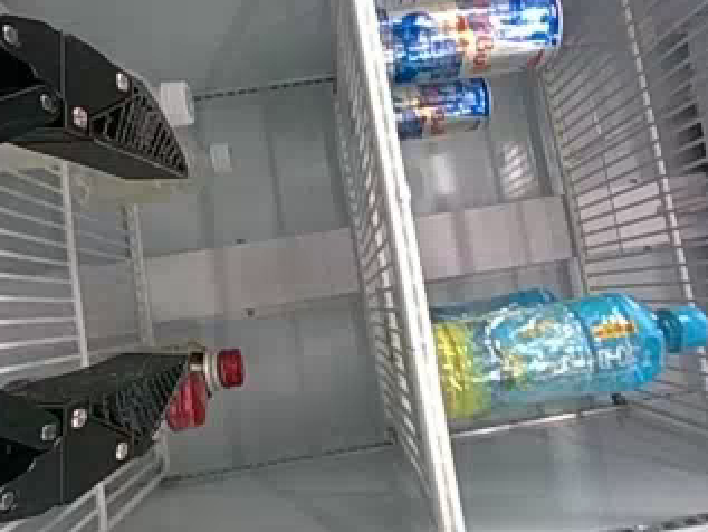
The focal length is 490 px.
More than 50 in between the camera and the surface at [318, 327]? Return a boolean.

false

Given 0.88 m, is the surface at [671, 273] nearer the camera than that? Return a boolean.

true

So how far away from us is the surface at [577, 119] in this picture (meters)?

0.581 m

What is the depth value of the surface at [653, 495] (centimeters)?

36.3 cm

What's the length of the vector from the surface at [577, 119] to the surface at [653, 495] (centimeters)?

41.1 cm

